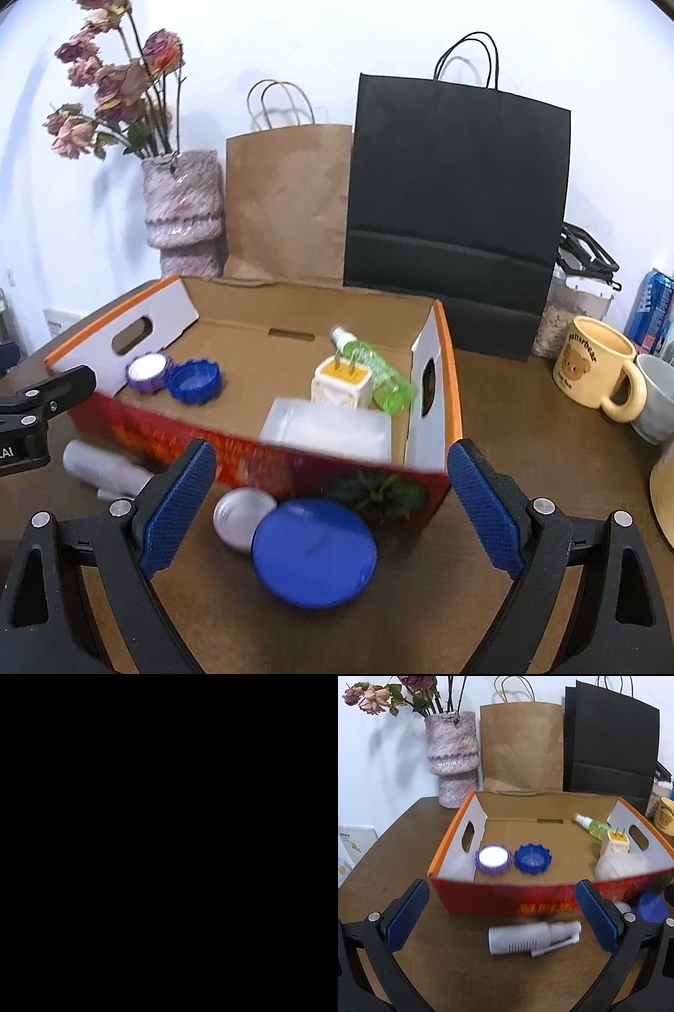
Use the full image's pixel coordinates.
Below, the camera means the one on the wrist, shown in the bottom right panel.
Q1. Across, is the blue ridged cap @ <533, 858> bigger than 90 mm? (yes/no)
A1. No.

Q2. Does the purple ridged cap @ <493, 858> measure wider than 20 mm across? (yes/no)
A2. Yes.

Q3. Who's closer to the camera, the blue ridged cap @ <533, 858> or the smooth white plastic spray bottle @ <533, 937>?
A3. The smooth white plastic spray bottle, by the look of it.

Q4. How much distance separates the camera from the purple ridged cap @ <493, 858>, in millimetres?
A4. The depth is 241 mm.

